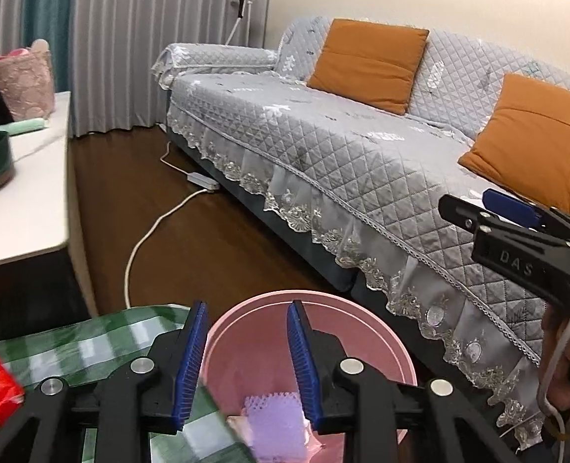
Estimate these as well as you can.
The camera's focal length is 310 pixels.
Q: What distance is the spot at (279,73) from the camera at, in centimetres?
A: ~165.5 cm
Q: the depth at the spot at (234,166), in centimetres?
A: ~99.6 cm
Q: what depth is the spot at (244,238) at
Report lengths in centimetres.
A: ~97.9 cm
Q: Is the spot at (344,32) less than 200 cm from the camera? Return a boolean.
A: true
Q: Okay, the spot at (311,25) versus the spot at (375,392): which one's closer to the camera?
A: the spot at (375,392)
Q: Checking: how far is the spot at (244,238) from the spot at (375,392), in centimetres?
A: ~92.1 cm
